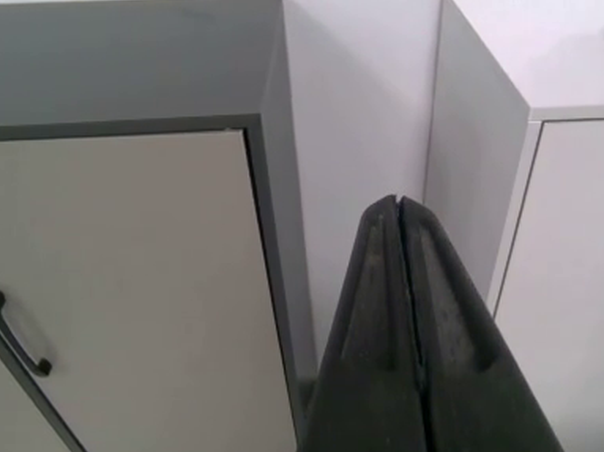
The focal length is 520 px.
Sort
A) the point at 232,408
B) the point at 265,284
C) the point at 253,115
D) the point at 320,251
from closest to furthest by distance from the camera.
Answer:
the point at 253,115, the point at 265,284, the point at 232,408, the point at 320,251

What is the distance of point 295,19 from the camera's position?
24.09 inches

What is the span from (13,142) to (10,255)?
11.4 centimetres

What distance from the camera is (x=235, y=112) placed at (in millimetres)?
391

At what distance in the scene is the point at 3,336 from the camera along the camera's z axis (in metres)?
0.535

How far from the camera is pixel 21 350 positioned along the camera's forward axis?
524mm

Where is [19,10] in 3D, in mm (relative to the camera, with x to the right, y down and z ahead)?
(-314, -243, 617)

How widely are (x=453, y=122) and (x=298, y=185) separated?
24.1 centimetres

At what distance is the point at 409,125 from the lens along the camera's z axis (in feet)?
2.277

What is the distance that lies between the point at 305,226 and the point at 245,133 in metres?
0.417

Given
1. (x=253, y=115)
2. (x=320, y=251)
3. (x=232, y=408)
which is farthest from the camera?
(x=320, y=251)

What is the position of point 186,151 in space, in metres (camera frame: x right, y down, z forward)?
(-0.084, -0.055, 0.398)

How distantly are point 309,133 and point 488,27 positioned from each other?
282 mm

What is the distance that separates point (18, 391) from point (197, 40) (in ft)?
1.385

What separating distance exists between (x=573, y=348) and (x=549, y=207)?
24.4 centimetres

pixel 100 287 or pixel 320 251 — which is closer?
pixel 100 287

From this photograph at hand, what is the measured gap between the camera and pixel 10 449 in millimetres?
669

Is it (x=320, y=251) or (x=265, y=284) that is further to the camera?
(x=320, y=251)

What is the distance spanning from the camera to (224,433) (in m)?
0.648

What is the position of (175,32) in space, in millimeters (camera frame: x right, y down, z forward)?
(-122, -191, 525)

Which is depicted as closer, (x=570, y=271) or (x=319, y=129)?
(x=570, y=271)

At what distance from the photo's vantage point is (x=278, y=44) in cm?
52.7

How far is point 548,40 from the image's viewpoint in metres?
0.468
